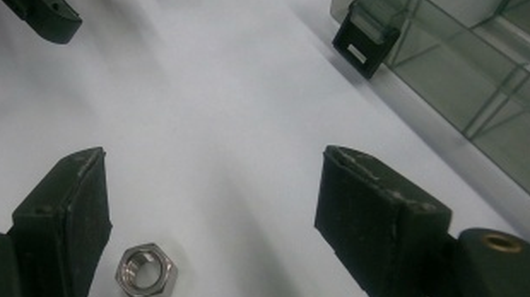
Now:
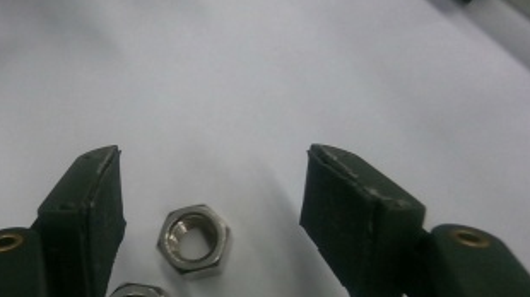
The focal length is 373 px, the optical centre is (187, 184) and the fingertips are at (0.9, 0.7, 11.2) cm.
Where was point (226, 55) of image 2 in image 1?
[181, 117]
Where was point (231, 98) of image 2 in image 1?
[183, 153]
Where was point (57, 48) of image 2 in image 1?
[43, 109]
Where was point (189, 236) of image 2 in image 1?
[142, 269]
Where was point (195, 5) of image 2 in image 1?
[158, 74]
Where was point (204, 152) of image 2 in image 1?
[158, 199]
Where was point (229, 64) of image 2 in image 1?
[183, 124]
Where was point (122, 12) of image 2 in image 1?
[98, 79]
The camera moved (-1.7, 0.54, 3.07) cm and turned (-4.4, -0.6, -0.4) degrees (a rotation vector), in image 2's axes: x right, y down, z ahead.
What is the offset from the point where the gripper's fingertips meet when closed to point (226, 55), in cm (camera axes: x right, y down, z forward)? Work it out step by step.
In image 1: (181, 117)
Lens distortion: small
Without the rotation = (181, 117) rotated by (4.4, 0.6, 0.4) degrees = (185, 87)
Parallax in x = 185 − 226 = -41 px
Pixels from centre = 185 − 187 = -2 px
Depth = (focal length × move right − pixels from centre × move ahead) ÷ parallax = (373 × (-1.7) − (-2) × 3.07) ÷ (-41) = (-634.1 − (-6.14)) ÷ (-41) = -627.96 ÷ (-41) = 15.3 cm
Right of the camera = (x − centre x) × depth ÷ focal length = (226 − 187) × 15.3 ÷ 373 = 1.6 cm
Down from the camera = (y − centre y) × depth ÷ focal length = (55 − 184) × 15.3 ÷ 373 = -5.3 cm
Offset = (right, down, depth) − fingertips = (1.6, -5.3, 15.3) − (0.9, 0.7, 11.2) = (0.7, -6.0, 4.1) cm
Between the fingers? no
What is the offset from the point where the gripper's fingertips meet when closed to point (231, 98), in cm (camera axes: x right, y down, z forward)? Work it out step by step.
In image 1: (183, 153)
Lens distortion: small
Without the rotation = (183, 153) rotated by (4.4, 0.6, 0.4) degrees = (187, 124)
Parallax in x = 187 − 231 = -44 px
Pixels from centre = 187 − 187 = 0 px
Depth = (focal length × move right − pixels from centre × move ahead) ÷ parallax = (373 × (-1.7) − 0 × 3.07) ÷ (-44) = (-634.1 − 0) ÷ (-44) = -634.1 ÷ (-44) = 14.4 cm
Right of the camera = (x − centre x) × depth ÷ focal length = (231 − 187) × 14.4 ÷ 373 = 1.7 cm
Down from the camera = (y − centre y) × depth ÷ focal length = (98 − 184) × 14.4 ÷ 373 = -3.3 cm
Offset = (right, down, depth) − fingertips = (1.7, -3.3, 14.4) − (0.9, 0.7, 11.2) = (0.8, -4.0, 3.2) cm
Between the fingers? no
